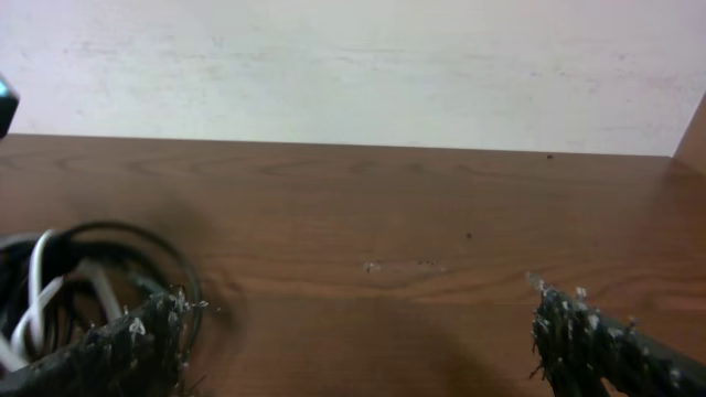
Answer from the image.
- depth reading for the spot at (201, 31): 21 inches
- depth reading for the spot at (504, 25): 21 inches
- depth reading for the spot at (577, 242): 16 inches
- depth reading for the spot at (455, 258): 15 inches
